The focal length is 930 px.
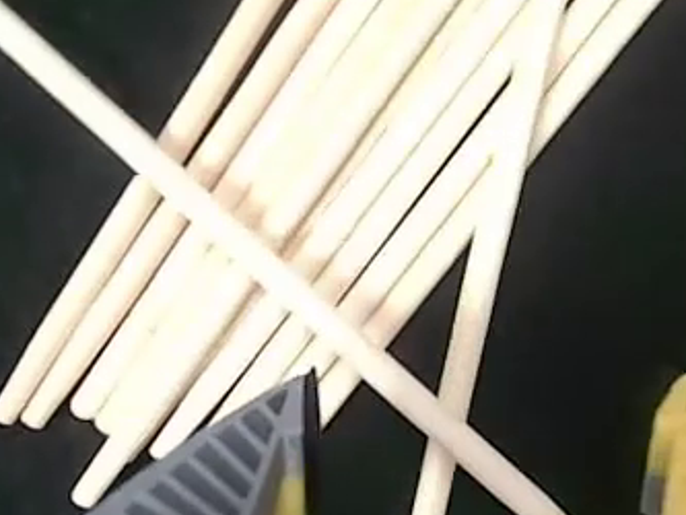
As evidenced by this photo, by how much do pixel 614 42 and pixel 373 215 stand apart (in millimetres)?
49

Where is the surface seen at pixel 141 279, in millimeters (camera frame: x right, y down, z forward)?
(-34, 4, 158)

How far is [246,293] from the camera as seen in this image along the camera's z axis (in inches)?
6.22

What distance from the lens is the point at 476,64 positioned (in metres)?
0.154

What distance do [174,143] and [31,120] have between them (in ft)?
0.079

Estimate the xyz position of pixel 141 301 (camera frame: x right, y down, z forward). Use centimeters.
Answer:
(-3.4, 0.8, 16.0)

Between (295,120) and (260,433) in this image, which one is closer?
(260,433)

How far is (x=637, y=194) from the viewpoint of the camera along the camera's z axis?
0.158 m

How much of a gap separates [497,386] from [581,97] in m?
0.052

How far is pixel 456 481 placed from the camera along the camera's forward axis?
0.166 meters

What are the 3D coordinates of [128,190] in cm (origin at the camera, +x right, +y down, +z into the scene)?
(-3.6, -1.1, 15.7)

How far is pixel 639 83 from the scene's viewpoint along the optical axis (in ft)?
0.510

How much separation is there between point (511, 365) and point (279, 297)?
0.043 meters

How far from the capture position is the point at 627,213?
159 millimetres

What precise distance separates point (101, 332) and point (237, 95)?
0.046 meters

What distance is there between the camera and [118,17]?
0.154 meters

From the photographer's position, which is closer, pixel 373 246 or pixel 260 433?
pixel 260 433

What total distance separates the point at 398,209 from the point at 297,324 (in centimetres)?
2.6

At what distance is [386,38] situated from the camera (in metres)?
0.153

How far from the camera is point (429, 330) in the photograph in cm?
16.3
